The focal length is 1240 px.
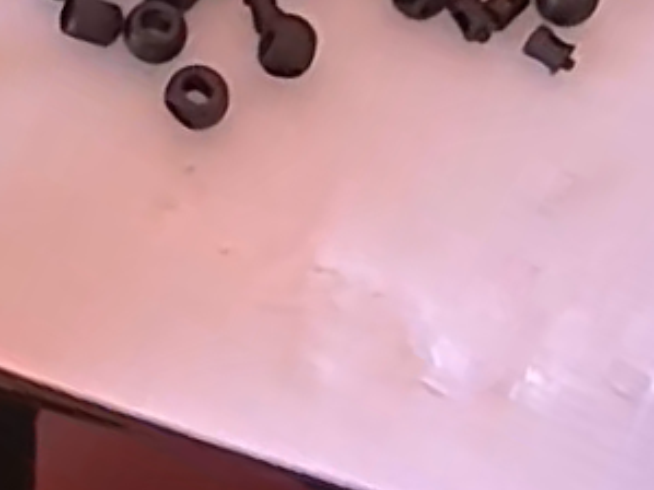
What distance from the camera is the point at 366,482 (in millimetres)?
324

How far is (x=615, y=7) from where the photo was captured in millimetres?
368

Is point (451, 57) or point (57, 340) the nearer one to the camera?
point (57, 340)

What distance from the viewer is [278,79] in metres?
0.35

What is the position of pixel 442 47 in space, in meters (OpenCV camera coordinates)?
(0.033, -0.057, 0.362)

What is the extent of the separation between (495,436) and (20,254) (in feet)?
0.44

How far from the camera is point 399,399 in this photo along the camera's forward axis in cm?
32.9

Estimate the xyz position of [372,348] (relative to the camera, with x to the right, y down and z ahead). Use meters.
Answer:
(0.012, 0.028, 0.334)

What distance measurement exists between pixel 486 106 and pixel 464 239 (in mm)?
40

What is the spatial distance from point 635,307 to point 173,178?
0.13 meters

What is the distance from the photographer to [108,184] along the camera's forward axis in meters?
0.34

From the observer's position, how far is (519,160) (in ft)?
1.16

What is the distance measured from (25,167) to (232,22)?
73 mm

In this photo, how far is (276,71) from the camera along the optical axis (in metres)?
0.35

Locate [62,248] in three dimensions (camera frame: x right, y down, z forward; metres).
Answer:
(-0.072, 0.001, 0.332)

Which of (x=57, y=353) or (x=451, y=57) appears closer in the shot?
(x=57, y=353)

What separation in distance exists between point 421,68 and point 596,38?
1.99 inches

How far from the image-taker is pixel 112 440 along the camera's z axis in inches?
34.04

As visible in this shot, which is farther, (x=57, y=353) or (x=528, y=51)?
(x=528, y=51)

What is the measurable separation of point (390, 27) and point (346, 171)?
0.150 feet

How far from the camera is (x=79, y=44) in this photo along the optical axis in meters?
0.35
